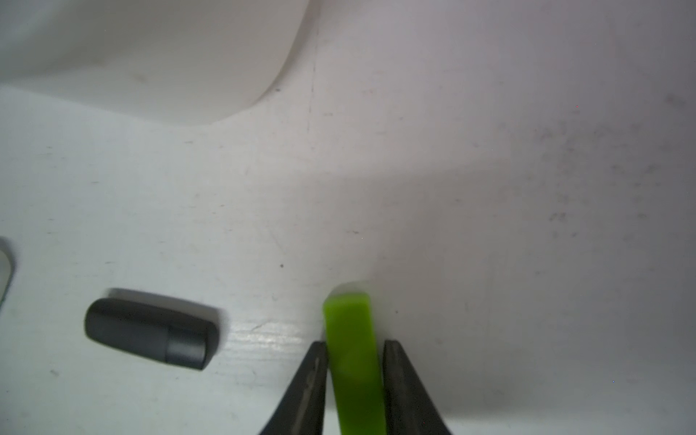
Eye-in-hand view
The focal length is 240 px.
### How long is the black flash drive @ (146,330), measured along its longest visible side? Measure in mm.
52 mm

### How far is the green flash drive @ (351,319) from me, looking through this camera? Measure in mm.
86 mm

